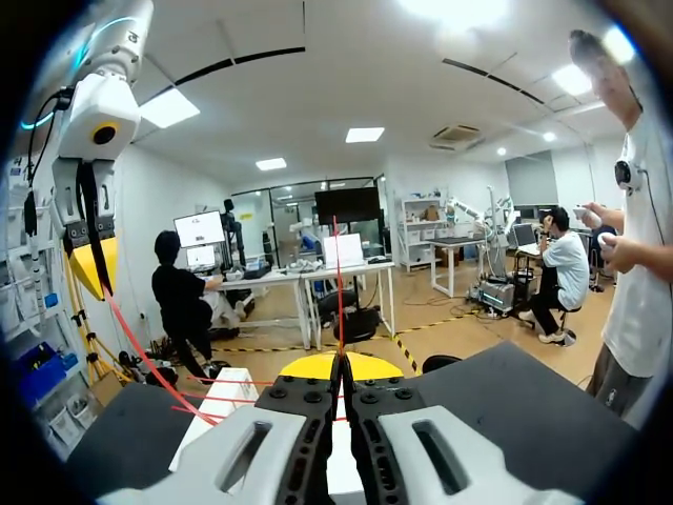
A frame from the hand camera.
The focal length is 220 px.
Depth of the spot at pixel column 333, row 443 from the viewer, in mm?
I'd say 210 mm.
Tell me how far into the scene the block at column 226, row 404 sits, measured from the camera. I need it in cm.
Somewhere near 27.5 cm.
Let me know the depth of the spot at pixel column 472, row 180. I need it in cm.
Roughly 447.3 cm from the viewpoint.
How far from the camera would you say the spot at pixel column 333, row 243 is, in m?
Approximately 2.128 m.
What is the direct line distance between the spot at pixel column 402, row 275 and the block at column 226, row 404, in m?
That's roughly 4.185 m.
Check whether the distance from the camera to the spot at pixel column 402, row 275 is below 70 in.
Nope
